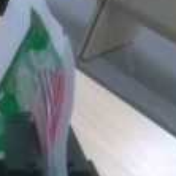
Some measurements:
Point (69,16) has a depth from the camera of 230cm.
distance from point (113,18) to point (69,16) is roughly 45cm
Straight-line distance, point (114,102) to point (154,64): 178cm.
Point (154,64) has a depth from the camera of 229cm.
Straight-line distance, point (84,7) to point (154,73): 66cm.
